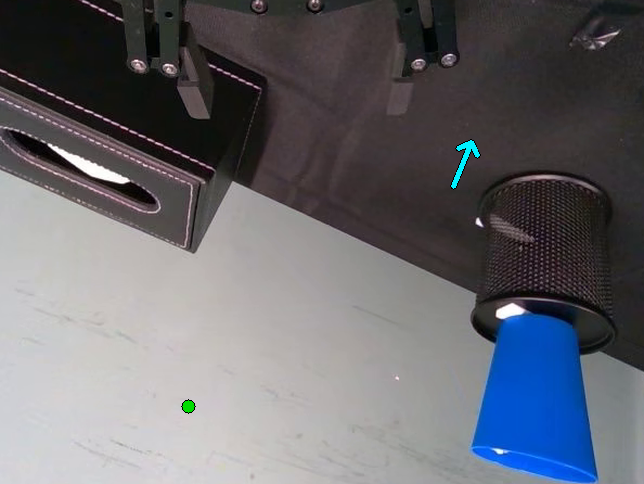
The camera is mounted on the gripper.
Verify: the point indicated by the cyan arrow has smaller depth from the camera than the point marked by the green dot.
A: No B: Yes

B

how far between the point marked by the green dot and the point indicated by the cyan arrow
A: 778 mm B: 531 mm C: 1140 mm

B

